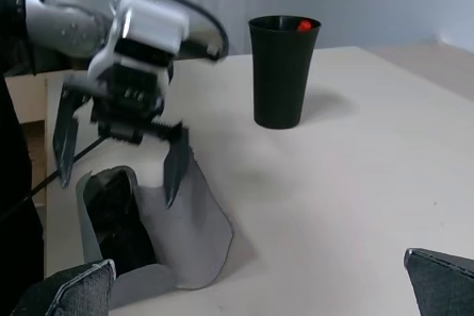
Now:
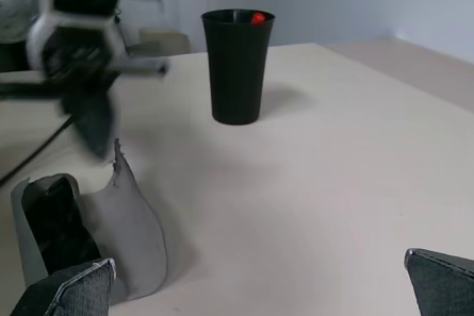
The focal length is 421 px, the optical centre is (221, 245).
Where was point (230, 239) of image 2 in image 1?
[271, 241]
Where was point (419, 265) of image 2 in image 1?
on the gripper
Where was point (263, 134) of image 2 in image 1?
[302, 139]
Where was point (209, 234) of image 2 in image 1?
[251, 235]
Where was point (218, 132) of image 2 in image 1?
[259, 136]
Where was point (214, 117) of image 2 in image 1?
[256, 121]
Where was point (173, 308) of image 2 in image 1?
[217, 302]
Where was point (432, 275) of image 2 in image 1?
on the gripper
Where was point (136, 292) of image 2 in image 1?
[186, 285]
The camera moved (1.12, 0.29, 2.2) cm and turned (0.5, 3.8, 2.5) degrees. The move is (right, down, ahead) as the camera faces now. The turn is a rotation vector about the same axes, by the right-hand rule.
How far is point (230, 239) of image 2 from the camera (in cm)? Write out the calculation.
Match in image 1: (271, 241)
Lens distortion: small
Without the rotation = (271, 241) rotated by (-0.5, -3.8, -2.5) degrees = (243, 243)
Parallax in x = 243 − 230 = 13 px
Pixels from centre = 243 − 221 = 22 px
Depth = (focal length × move right − pixels from centre × move ahead) ÷ parallax = (421 × 1.12 − 22 × 2.2) ÷ 13 = (471.52 − 48.4) ÷ 13 = 423.12 ÷ 13 = 32.5 cm
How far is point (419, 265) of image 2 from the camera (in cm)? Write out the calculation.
Match in image 1: it moves with the camera, so can't triangulate
Depth ≈ 9.5 cm
